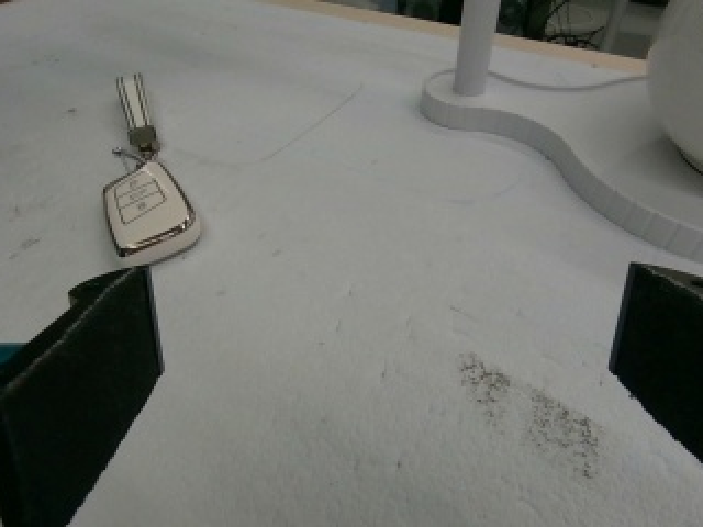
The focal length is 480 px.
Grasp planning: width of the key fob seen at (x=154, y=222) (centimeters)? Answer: Around 3.7 cm, I'd say.
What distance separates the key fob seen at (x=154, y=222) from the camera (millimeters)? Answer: Somewhere near 221 mm.
